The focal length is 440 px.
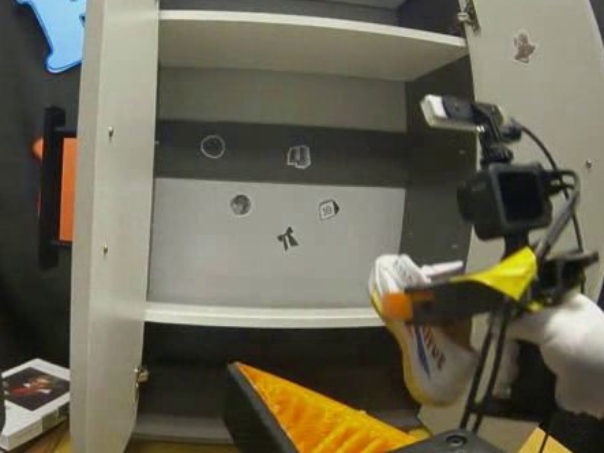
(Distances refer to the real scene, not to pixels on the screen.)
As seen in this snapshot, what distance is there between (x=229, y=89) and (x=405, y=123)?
0.320m

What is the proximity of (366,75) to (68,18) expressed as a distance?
650 mm

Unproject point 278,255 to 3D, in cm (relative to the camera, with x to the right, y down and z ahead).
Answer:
(-3.7, 5.5, 72.4)

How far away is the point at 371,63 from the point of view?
0.633 meters

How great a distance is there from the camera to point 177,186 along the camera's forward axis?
0.668 metres

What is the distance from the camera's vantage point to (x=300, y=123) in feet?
2.320

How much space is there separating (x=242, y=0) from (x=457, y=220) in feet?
1.746

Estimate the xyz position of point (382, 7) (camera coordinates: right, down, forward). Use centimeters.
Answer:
(18.5, -43.2, 70.8)

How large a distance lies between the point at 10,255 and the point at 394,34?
2.796ft

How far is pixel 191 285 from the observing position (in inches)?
27.29

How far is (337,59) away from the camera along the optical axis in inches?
24.41

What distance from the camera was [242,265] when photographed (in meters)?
0.710

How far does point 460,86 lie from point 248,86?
34.0cm

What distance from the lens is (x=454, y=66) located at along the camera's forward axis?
577mm

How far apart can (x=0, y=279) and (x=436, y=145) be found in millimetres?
896

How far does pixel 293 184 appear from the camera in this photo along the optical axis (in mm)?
716

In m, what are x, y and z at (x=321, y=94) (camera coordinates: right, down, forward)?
(0.043, -0.245, 0.710)

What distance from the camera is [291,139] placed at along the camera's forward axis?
70.9 centimetres
